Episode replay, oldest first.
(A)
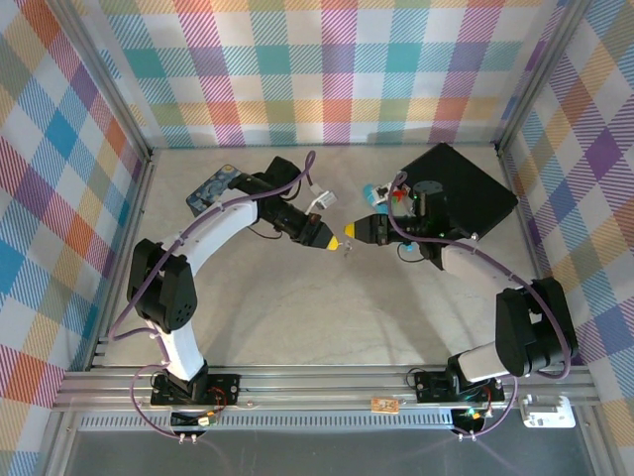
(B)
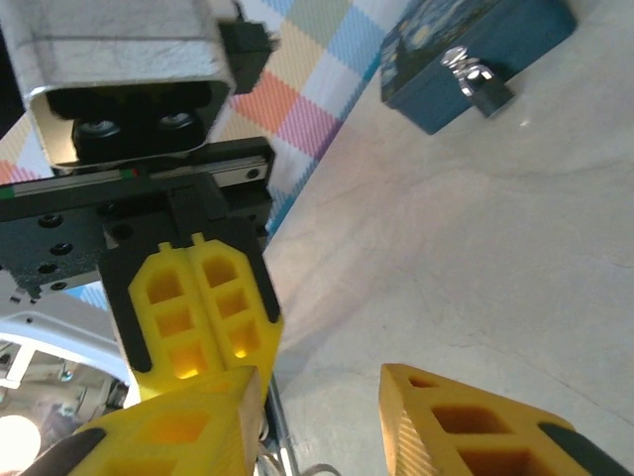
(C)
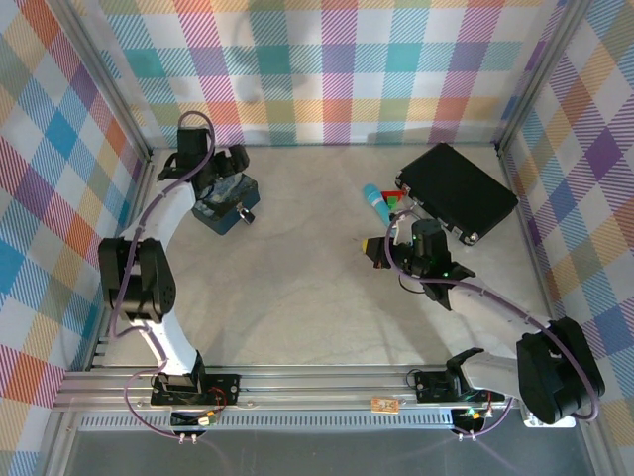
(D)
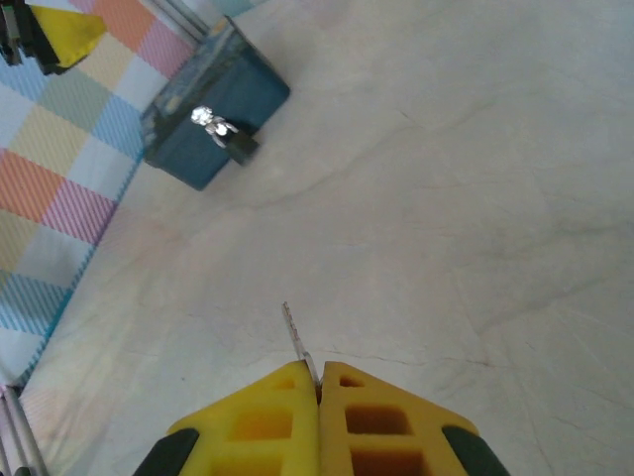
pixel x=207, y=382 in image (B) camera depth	0.082 m.
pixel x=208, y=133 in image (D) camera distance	0.434 m.
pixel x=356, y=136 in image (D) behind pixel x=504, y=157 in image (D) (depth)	0.098 m.
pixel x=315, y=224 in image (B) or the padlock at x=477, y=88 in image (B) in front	The padlock at x=477, y=88 in image (B).
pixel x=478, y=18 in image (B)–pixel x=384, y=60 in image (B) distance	0.140 m.
